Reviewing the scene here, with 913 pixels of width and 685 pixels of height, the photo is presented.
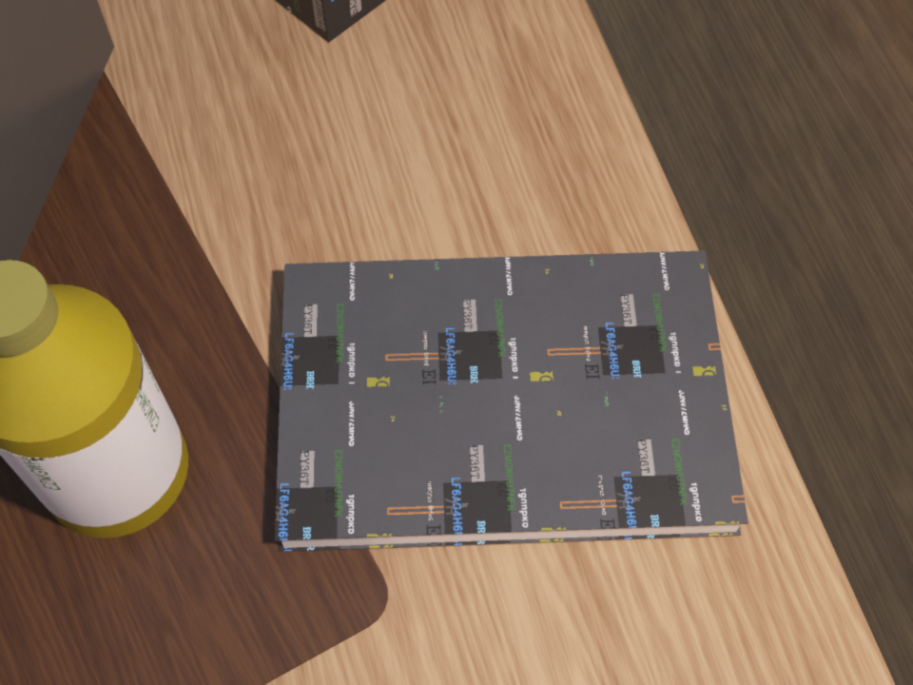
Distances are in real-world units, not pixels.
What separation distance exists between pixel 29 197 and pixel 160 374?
114 millimetres

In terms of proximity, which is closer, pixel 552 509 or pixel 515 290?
pixel 552 509

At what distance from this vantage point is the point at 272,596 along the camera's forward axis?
507 millimetres

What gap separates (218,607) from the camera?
505 millimetres

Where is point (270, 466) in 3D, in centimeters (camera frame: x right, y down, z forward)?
(-8.3, 5.5, 53.5)

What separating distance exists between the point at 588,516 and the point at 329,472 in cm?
11.2

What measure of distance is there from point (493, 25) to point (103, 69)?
21.2cm

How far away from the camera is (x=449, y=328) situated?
1.804ft

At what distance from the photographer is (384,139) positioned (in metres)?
0.623

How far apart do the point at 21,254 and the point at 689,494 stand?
1.113 feet

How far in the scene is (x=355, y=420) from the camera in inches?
20.79

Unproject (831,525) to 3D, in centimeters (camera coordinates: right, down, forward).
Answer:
(25.3, 12.4, 81.0)

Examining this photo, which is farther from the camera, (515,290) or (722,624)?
(515,290)

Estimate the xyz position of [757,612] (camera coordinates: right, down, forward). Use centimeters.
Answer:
(12.7, 11.4, 50.6)

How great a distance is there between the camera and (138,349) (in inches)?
18.05

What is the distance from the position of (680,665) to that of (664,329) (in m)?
0.149

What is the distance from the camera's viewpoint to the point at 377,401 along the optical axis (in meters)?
0.533

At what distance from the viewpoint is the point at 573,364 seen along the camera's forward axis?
0.541 metres

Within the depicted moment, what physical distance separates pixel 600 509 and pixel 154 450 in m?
0.187

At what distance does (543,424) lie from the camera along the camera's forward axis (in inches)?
20.75

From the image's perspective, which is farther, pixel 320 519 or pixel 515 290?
pixel 515 290
